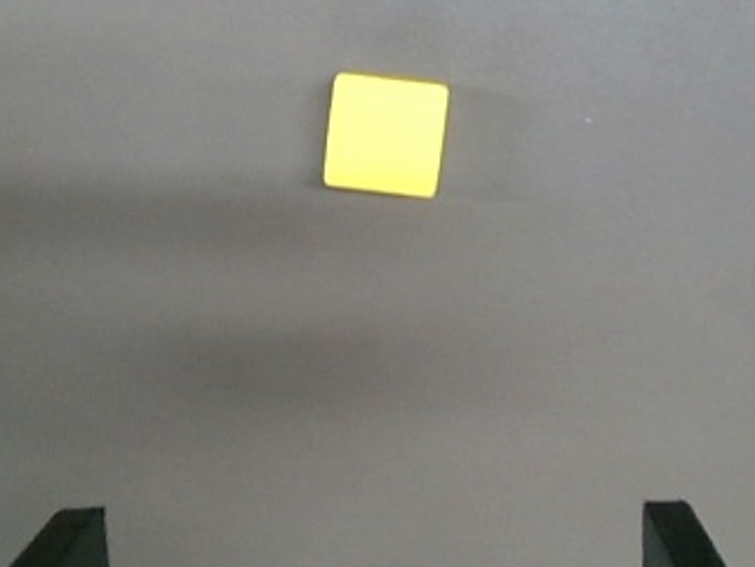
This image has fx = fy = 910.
the block @ <386, 132> vertical offset from gripper line, tool frame: Up by 57 millimetres
the block @ <386, 132> ahead of fingertips along the tool axis: 241 millimetres
